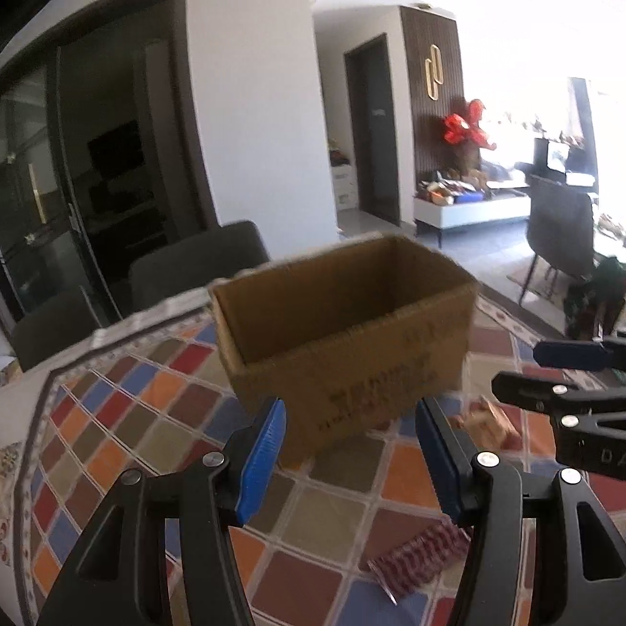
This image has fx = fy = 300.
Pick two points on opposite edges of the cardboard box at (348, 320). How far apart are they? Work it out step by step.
True size ≈ 19.9 cm
Edges: (318, 253), (392, 419)
Size in pixels = sqrt((392 - 318)^2 + (419 - 253)^2) = 182 px
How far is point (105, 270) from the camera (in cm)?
241.4
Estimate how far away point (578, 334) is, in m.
0.535
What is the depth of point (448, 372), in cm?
30.6
